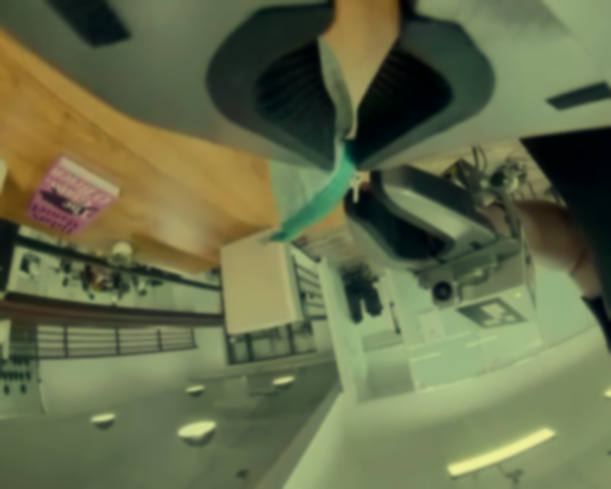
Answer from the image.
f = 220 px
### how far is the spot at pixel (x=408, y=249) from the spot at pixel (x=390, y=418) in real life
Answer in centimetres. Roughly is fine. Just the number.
340

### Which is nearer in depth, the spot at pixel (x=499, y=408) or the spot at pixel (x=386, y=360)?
spot at pixel (x=499, y=408)

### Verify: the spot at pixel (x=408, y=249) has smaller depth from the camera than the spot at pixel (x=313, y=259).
Yes

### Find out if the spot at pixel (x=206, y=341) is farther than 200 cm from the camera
Yes

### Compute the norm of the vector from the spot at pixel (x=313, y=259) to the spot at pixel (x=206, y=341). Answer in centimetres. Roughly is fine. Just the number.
481

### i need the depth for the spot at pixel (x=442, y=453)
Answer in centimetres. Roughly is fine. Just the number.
181

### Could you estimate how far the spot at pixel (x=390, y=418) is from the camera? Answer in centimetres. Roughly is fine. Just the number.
232

